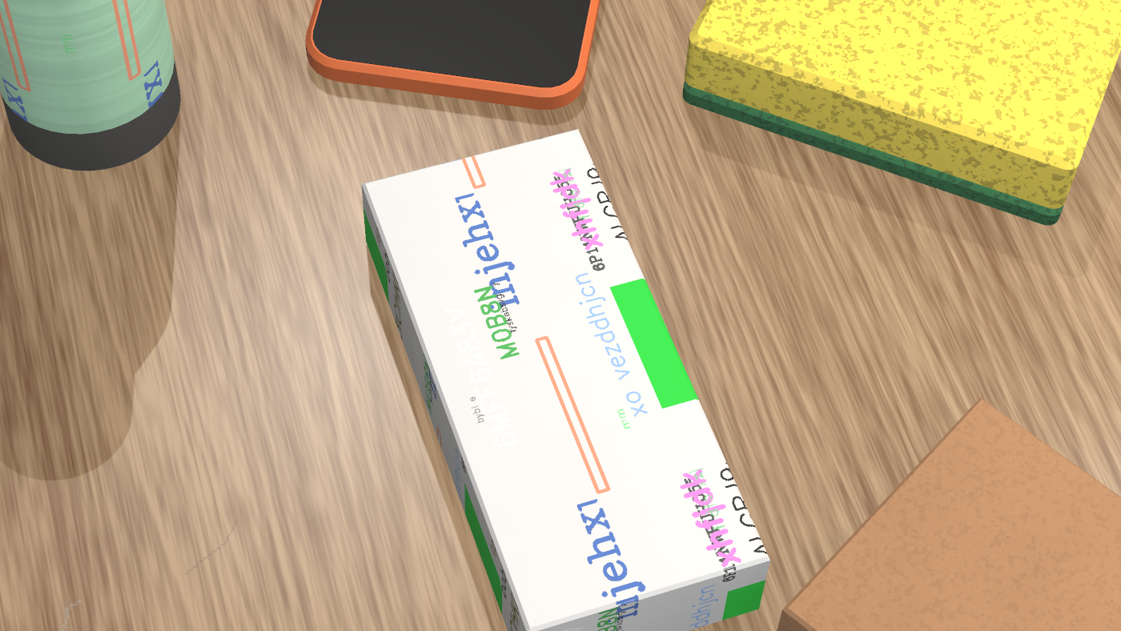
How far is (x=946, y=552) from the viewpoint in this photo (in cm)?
47.2

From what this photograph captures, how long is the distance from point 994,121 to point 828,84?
4.2 cm

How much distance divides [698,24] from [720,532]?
0.477ft

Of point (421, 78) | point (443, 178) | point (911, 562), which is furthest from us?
point (421, 78)

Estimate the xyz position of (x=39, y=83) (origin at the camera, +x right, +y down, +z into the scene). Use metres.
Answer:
(-0.125, -0.056, 0.524)

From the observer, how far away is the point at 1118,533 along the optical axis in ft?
1.56

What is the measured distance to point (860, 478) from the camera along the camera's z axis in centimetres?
50.7

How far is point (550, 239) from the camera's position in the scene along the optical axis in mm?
512

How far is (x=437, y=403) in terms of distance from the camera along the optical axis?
0.49 metres

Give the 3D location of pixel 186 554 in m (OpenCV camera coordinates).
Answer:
(-0.084, 0.054, 0.491)

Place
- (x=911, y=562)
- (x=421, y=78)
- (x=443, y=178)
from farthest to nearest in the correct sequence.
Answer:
1. (x=421, y=78)
2. (x=443, y=178)
3. (x=911, y=562)

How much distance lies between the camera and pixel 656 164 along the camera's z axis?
55.7 cm

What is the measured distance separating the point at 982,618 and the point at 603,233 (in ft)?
0.41

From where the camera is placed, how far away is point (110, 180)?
1.804ft

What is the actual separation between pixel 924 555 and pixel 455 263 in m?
0.13

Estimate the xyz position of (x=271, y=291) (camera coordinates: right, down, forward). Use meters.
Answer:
(-0.071, -0.006, 0.532)

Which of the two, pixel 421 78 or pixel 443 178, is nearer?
pixel 443 178

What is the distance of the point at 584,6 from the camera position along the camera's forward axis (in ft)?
1.89

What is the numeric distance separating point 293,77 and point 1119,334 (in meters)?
0.22

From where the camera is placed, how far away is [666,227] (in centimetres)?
54.6

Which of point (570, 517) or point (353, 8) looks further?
point (353, 8)

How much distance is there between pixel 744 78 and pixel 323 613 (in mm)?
174
